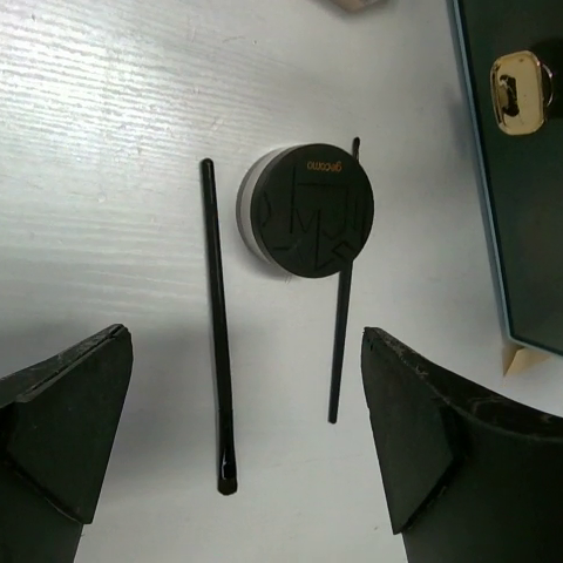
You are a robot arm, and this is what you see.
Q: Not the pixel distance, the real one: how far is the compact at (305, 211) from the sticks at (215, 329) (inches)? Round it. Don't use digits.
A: three inches
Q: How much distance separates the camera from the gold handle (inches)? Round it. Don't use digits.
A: nine inches
